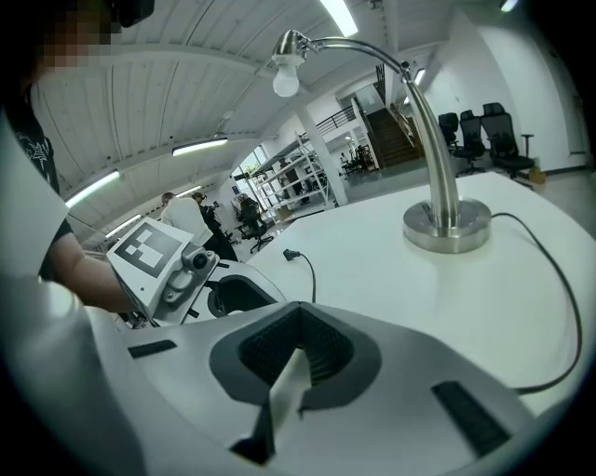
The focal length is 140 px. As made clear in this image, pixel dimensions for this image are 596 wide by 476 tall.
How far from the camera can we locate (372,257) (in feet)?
0.713

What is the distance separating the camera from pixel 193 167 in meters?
2.966

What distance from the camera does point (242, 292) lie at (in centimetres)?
15.6

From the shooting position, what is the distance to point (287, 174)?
359.4cm

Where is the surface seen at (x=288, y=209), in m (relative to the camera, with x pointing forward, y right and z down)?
(3.908, -0.335, -0.713)

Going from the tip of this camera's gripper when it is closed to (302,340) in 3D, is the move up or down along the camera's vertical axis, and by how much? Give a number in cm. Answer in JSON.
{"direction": "down", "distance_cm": 2.9}

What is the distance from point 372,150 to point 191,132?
4.630m

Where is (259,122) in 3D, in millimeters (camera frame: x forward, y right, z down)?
(2888, -1015, -2812)

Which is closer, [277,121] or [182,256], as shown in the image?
[182,256]

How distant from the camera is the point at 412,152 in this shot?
10.327 ft

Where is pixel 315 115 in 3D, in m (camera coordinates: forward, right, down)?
(3.601, 0.467, -3.714)

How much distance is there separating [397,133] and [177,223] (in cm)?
541.6

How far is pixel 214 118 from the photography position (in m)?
1.947

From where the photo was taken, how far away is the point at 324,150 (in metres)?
2.825

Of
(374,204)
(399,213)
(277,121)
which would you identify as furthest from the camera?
(277,121)

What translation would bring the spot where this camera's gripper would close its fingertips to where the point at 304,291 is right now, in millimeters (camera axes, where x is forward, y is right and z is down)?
(116, 13, 40)

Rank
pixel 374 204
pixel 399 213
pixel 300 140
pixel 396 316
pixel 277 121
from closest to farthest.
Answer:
pixel 396 316 → pixel 399 213 → pixel 374 204 → pixel 300 140 → pixel 277 121

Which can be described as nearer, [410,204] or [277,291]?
[277,291]

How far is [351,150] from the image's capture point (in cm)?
411.6

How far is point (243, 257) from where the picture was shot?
2.894 meters

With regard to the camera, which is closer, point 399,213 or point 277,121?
point 399,213

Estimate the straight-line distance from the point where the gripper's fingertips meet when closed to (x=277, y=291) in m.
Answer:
0.057

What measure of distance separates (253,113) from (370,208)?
3.520 m

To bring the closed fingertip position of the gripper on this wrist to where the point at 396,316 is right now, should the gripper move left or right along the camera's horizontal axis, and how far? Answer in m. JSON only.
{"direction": "right", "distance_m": 0.107}

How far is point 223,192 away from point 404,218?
5334mm

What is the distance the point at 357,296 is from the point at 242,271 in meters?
0.149

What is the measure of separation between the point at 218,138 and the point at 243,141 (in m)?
1.163
